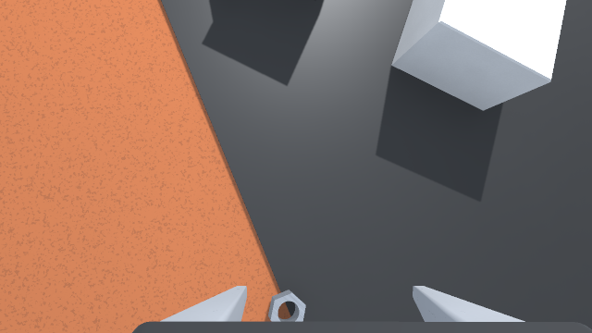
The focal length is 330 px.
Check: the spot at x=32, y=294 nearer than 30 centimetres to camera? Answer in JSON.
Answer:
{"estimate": true}
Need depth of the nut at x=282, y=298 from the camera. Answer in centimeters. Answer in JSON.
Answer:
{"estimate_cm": 16.0}
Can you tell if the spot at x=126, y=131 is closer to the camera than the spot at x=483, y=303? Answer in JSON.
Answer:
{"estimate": true}
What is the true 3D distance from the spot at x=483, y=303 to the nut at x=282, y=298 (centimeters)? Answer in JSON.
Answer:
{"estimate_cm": 12.3}
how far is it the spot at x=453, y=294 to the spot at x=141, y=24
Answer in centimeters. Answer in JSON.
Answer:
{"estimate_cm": 23.2}
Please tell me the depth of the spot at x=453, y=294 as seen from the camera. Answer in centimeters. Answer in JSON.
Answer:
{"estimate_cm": 19.0}
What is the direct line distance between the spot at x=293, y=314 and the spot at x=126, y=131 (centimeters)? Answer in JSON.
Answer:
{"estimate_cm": 12.6}
